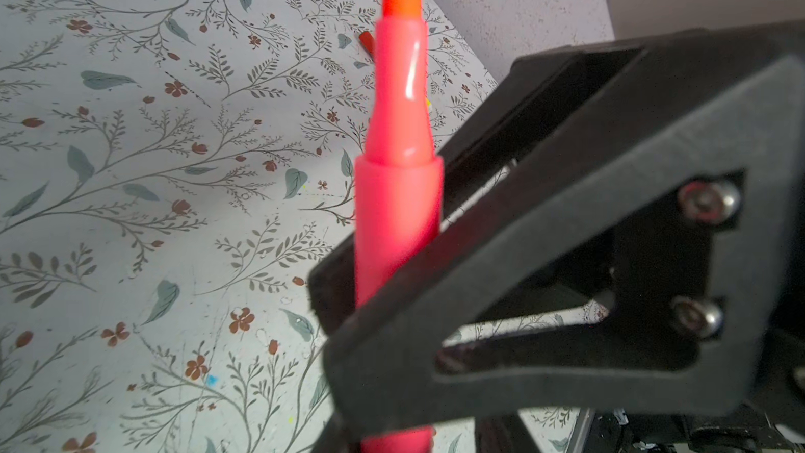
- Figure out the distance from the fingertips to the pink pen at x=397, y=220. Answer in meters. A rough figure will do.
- Looks like 0.06 m.
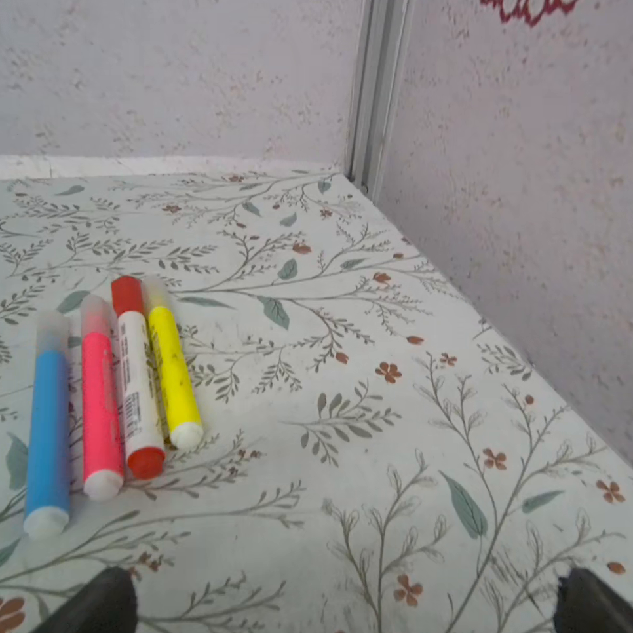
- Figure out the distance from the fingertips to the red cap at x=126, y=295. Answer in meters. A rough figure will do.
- Looks like 0.24 m.
